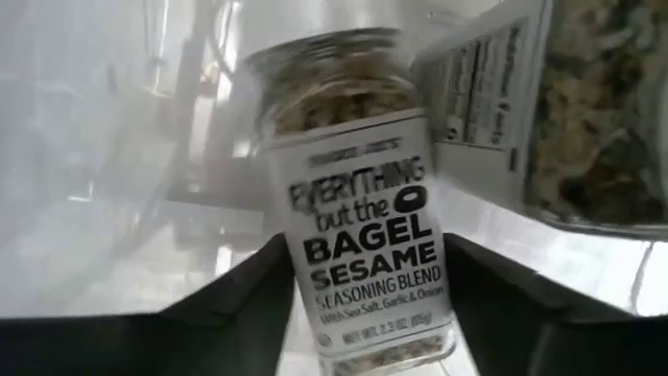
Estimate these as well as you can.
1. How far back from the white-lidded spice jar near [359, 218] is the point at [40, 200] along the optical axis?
About 1.3 inches
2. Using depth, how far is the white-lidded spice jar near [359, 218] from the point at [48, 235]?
About 4.7 inches
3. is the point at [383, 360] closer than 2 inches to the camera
No
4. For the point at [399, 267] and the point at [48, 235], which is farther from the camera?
The point at [48, 235]
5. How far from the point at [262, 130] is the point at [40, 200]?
About 3.8 inches
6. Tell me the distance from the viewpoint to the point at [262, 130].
About 3.5 inches
